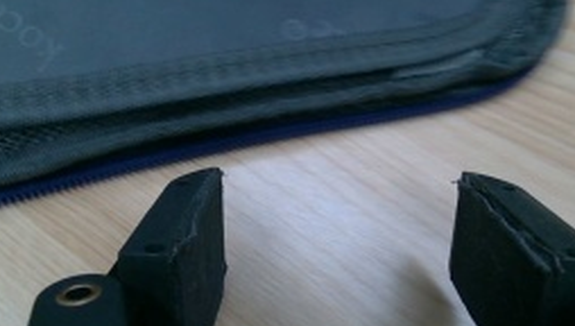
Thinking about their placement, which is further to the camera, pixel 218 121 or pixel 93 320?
pixel 218 121

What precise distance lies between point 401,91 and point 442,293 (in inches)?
2.20

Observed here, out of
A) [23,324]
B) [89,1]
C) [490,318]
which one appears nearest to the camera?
[490,318]

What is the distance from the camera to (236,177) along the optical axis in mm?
126

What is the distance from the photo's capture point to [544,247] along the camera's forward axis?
0.069 m

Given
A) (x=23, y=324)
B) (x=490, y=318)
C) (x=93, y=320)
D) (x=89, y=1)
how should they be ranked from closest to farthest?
1. (x=93, y=320)
2. (x=490, y=318)
3. (x=23, y=324)
4. (x=89, y=1)

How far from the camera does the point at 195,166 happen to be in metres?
0.128

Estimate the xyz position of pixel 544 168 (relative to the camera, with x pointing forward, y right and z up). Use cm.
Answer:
(13.0, 6.9, -0.2)

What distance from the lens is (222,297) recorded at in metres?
0.109

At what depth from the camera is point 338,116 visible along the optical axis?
13.7 centimetres

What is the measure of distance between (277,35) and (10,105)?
0.236 feet

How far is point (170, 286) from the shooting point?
68mm

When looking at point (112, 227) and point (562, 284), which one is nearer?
point (562, 284)

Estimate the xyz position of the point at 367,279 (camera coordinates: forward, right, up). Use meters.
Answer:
(0.113, 0.019, -0.027)

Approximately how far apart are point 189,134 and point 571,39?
124mm

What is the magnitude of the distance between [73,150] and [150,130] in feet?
0.063

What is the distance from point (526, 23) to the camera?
15.1cm

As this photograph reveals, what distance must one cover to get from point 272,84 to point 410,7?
51 millimetres

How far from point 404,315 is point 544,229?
4.5 centimetres

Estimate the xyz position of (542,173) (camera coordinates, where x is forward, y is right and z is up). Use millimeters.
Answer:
(129, 68, -3)

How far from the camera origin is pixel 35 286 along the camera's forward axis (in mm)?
109

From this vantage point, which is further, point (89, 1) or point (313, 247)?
point (89, 1)

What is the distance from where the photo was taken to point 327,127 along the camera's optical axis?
0.135 m
